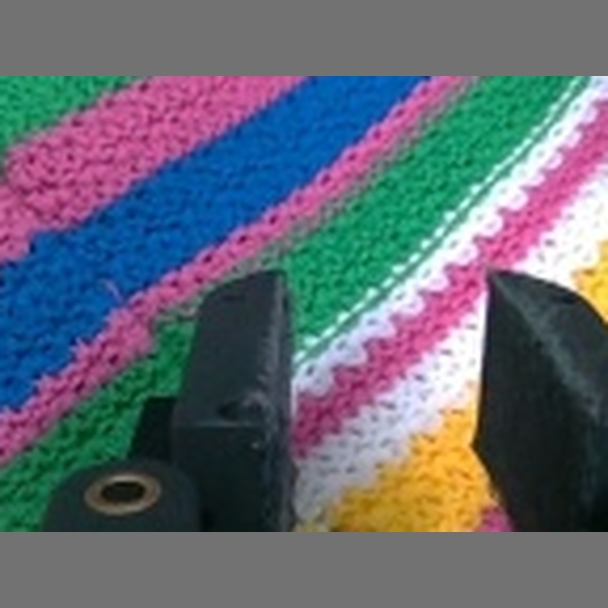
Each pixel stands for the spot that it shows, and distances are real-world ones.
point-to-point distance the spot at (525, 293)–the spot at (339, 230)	4.8 cm.
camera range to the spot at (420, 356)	13.0 cm.
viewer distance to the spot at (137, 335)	12.4 cm.
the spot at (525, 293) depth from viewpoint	9.3 cm.
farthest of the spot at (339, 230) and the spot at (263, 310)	The spot at (339, 230).
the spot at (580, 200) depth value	14.4 cm.
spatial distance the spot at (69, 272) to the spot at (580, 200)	7.9 cm.
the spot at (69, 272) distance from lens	12.5 cm.
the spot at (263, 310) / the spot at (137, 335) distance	3.8 cm.
